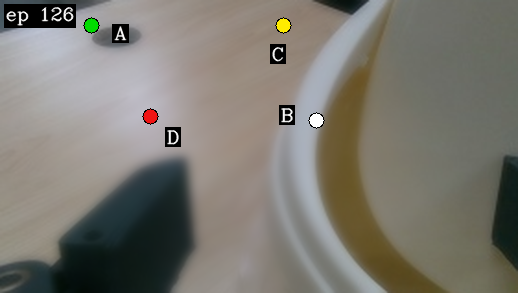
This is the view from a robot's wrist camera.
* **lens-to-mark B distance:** 10 cm
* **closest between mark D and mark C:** mark D
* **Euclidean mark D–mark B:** 27 cm
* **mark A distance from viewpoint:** 47 cm
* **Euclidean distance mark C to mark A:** 22 cm
